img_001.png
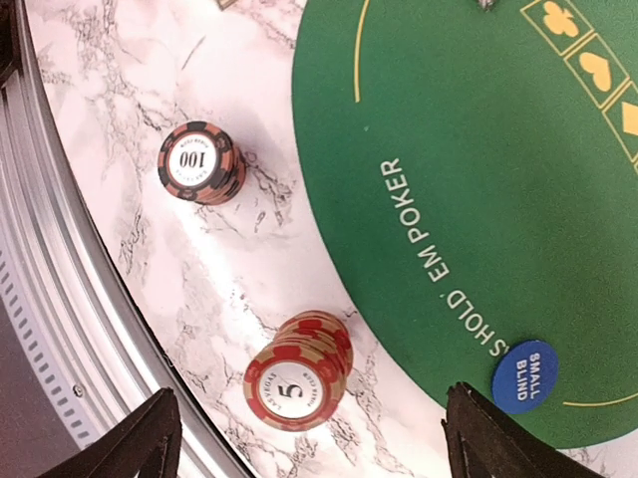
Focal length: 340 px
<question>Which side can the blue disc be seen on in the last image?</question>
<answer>right</answer>
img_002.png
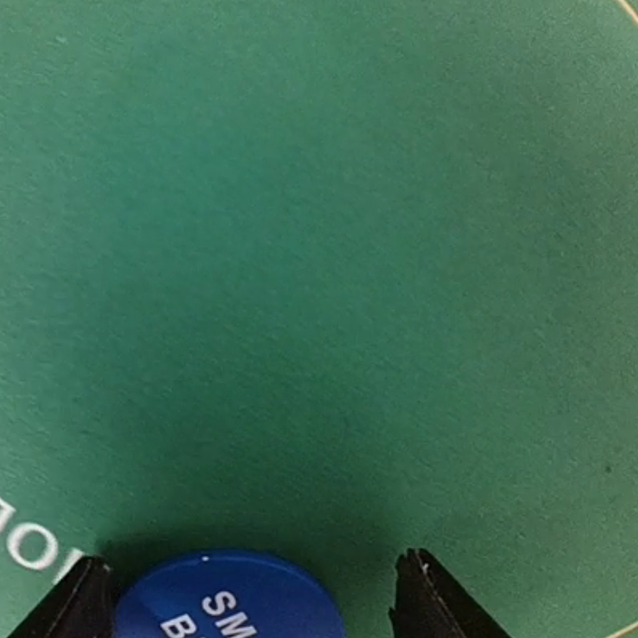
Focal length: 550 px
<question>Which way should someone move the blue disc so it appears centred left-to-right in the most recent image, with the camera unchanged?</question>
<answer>right</answer>
